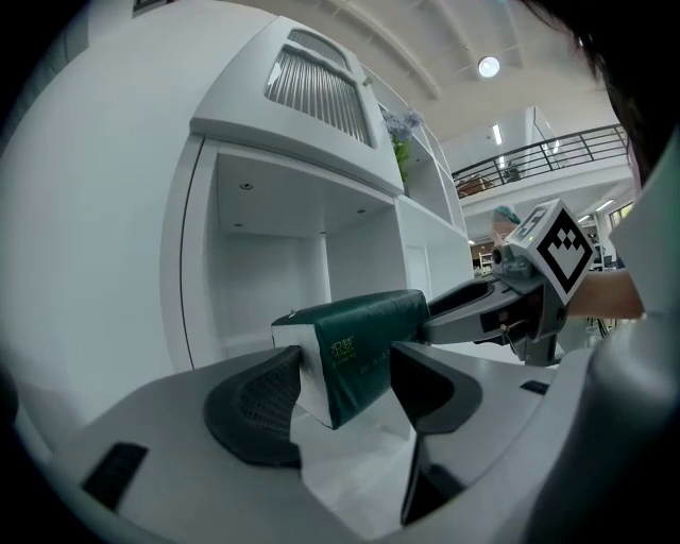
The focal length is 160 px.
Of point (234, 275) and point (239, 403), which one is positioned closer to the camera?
point (239, 403)

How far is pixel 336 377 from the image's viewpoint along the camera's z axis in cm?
7.9

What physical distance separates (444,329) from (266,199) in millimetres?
261

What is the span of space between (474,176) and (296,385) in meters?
5.364

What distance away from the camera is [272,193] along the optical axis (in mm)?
189

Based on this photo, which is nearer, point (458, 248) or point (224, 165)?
point (224, 165)

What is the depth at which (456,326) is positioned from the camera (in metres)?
0.122

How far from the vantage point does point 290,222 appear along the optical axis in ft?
0.972

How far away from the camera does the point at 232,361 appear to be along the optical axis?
0.194 feet

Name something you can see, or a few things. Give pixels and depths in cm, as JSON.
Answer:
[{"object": "pack", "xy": [361, 341], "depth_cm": 9.2}]

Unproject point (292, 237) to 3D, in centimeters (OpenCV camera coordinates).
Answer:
(-12.5, -8.4, 39.6)

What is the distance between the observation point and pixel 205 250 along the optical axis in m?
0.107

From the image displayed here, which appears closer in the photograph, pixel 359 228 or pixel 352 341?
pixel 352 341

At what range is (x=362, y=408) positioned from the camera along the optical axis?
84mm

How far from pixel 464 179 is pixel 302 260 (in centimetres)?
513.7

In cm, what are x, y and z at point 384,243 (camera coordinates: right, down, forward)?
(7.6, -4.7, 28.0)

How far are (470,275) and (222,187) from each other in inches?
38.27

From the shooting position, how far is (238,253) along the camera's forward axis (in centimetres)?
31.2
